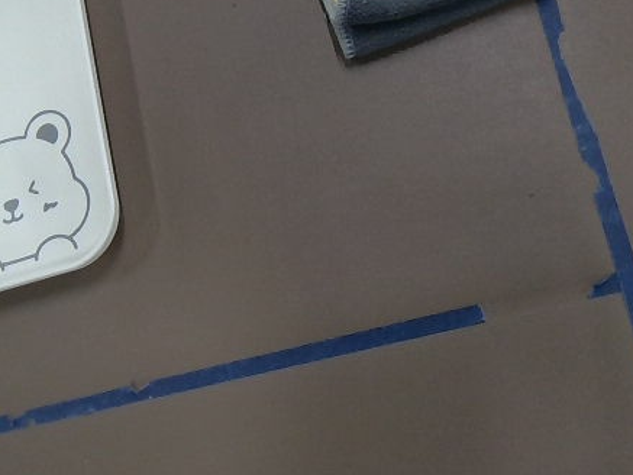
[request] Along the viewing direction, how far away is the point at [419, 299]? Tell me briefly.
[reply] In this image, the depth of the point at [419, 299] is roughly 346 mm.
[request] Say the depth of the point at [593, 81]. Tell me briefly.
[reply] The point at [593, 81] is at a depth of 341 mm.
[request] depth from camera for the point at [277, 174]
Tell me briefly.
[reply] The depth of the point at [277, 174] is 374 mm.
[request] What's the z-distance of the point at [323, 332] from the camera? Tell me briefly.
[reply] Relative to the camera, the point at [323, 332] sits at a depth of 355 mm.
[request] Is the point at [493, 249] out past 540 mm from the camera? Answer yes or no.
[reply] No.
[request] From the point at [277, 174], how far is the point at [493, 249]? Tell me briefly.
[reply] The point at [493, 249] lies at a distance from the point at [277, 174] of about 124 mm.
[request] please estimate depth for the point at [464, 380]
Tell me briefly.
[reply] The point at [464, 380] has a depth from the camera of 334 mm.
